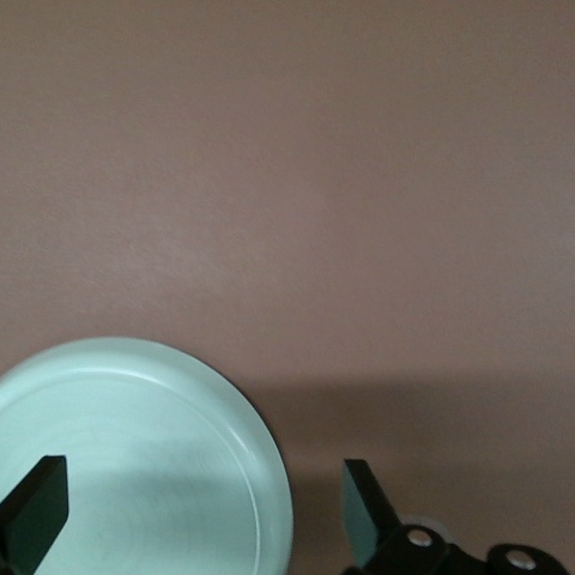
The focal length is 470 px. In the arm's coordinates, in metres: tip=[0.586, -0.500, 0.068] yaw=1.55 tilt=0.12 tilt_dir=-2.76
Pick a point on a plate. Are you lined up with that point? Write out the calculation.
Plate: at (123, 457)
Spot straight below the gripper: (218, 429)
Gap right in the image ≈ -0.046 m
Gap up in the image ≈ -0.014 m
Image right, in the arm's axes = (cos(yaw), sin(yaw)) = (cos(1.55), sin(1.55)) = (0.021, 1.000)
Image up, in the arm's axes = (-sin(yaw), cos(yaw)) = (-1.000, 0.021)
Move = gap right × image right + gap up × image up = -0.046 × (0.021, 1.000) + (-0.014) × (-1.000, 0.021) = (0.013, -0.046) m
New position = tip + move = (0.586, -0.500) + (0.013, -0.046) = (0.599, -0.546) m
Length of the move = √(0.013² + (-0.046)²) = 0.048 m
Lined up (within 0.02 m)? 0.048 ≥ 0.02, so no
